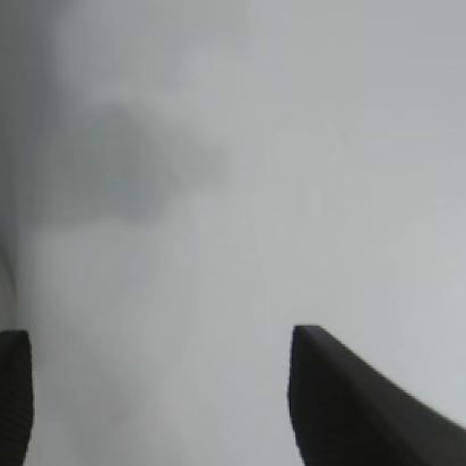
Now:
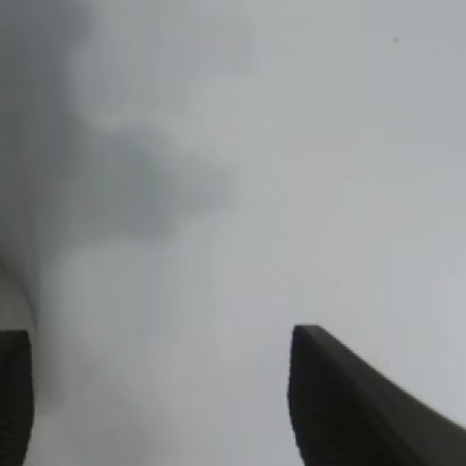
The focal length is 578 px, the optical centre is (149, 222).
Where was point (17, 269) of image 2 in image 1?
out of view
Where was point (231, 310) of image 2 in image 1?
[210, 278]
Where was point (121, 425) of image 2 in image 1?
[99, 389]
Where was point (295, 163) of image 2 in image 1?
[278, 132]
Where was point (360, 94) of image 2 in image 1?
[344, 63]
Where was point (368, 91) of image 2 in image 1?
[352, 60]
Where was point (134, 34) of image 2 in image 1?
out of view
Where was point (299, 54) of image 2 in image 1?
[285, 21]
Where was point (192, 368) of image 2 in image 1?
[170, 334]
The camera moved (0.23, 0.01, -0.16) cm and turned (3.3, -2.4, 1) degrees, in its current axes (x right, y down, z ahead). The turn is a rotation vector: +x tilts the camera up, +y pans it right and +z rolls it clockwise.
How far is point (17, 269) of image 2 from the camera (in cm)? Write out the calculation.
Match in image 1: out of view, so can't triangulate
Depth by eye ~ 32.2 cm
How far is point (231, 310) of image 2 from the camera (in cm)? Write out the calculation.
Match in image 1: (210, 278)
Lens distortion: small
Without the rotation = (210, 278) rotated by (-3.3, 2.4, -1) degrees = (236, 311)
Parallax in x = 236 - 231 = 5 px, too small to triangulate
Depth by eye ~ 29.8 cm
